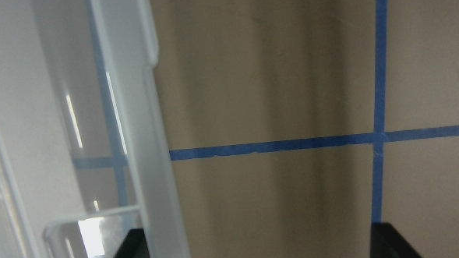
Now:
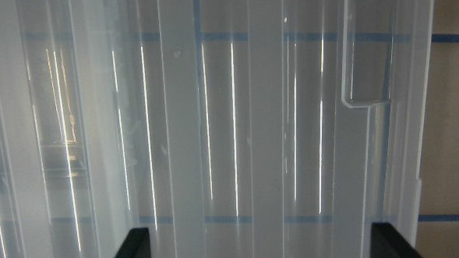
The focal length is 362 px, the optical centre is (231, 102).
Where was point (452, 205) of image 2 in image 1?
out of view
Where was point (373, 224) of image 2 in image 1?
on the gripper
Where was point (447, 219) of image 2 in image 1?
out of view
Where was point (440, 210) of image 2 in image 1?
out of view
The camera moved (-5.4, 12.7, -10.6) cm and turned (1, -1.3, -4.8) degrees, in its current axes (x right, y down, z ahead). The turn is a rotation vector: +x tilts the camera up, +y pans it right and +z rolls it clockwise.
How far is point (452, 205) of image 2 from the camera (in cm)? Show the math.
In image 1: out of view, so can't triangulate
Depth by eye ≈ 48.5 cm
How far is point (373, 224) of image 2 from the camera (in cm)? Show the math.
In image 1: it moves with the camera, so can't triangulate
Depth by eye ≈ 15.0 cm
